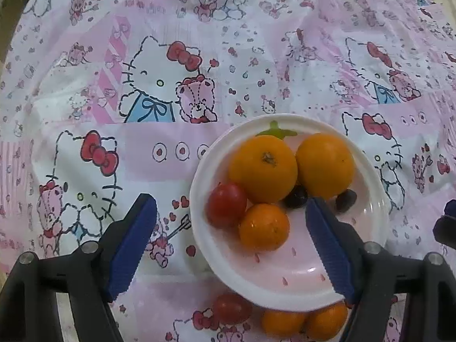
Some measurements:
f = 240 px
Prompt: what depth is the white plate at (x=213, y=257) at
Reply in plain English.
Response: I'd say 174 millimeters.

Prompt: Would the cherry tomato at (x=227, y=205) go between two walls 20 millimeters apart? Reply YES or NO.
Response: NO.

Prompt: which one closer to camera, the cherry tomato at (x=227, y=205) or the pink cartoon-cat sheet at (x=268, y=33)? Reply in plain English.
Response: Closer: the cherry tomato

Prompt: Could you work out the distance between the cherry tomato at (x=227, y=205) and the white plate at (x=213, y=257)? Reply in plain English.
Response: Somewhere around 44 millimeters.

